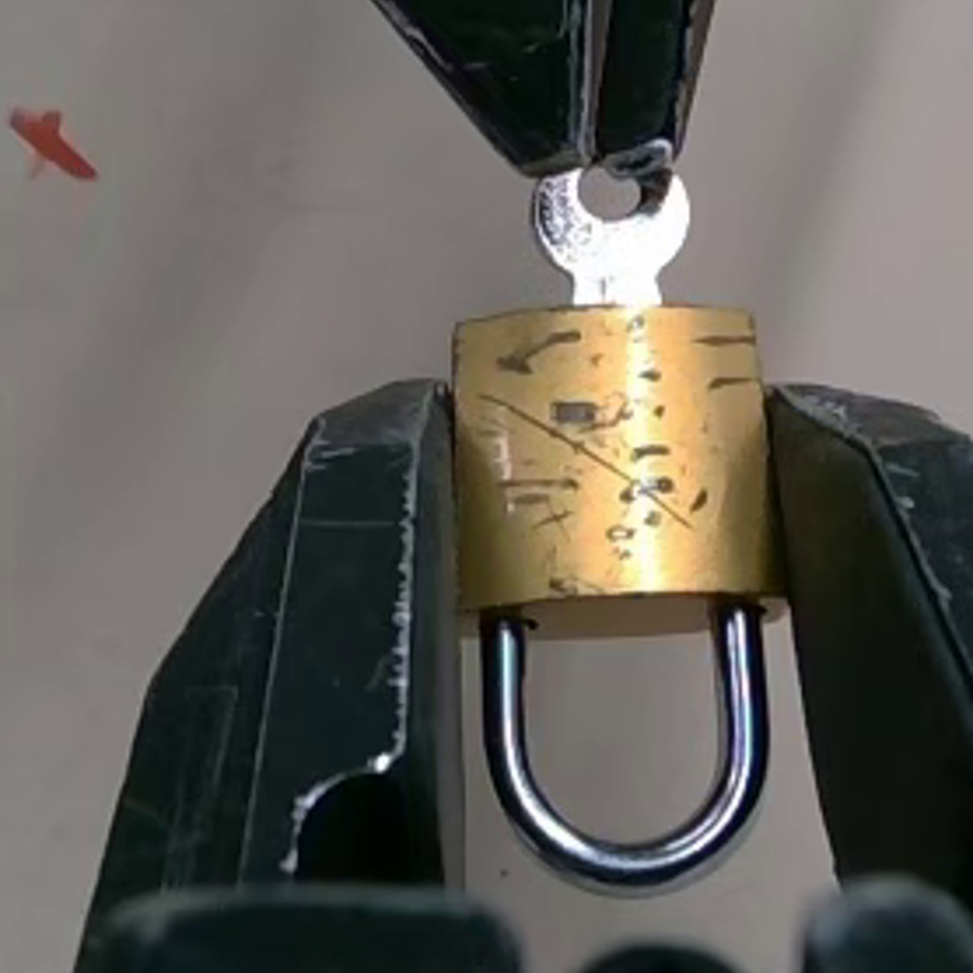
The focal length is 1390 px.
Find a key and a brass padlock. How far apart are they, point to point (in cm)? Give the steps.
Key: at (610, 236), depth ≈ 10.7 cm
Brass padlock: at (610, 467), depth ≈ 9.4 cm
Offset in the image plane ≈ 1.7 cm
Depth offset = 10.7 − 9.4 = 1.3 cm
Distance = √(offset in the image plane² + depth offset²) = √(1.7² + 1.3²) = 2.1 cm
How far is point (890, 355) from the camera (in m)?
0.238
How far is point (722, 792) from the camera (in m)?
0.093
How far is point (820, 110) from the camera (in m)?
0.256
